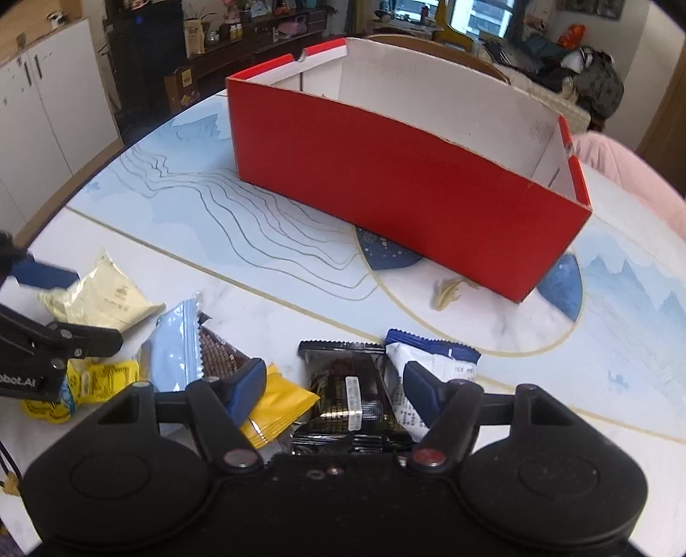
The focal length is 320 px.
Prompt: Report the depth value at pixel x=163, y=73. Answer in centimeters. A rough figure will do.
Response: Approximately 157 centimetres.

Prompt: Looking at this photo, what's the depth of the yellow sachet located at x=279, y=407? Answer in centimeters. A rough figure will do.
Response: Approximately 15 centimetres.

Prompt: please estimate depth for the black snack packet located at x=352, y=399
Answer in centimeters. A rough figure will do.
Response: Approximately 15 centimetres.

